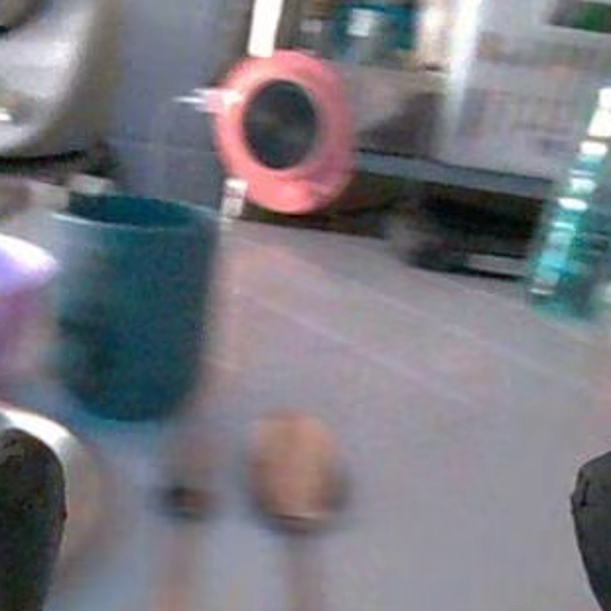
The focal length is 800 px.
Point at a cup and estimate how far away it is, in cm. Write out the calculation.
Location: (150, 357)
Endpoints: (54, 299), (206, 316)
Apparent size = sqrt((206 - 54)^2 + (316 - 299)^2) = 153 px
Real size: about 6.5 cm
Distance from the camera = focal length * real size / apparent size = 800 * 6.5 / 153 = 34.0 cm
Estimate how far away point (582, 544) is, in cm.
10.1
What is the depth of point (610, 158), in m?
0.596
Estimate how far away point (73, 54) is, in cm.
86.0
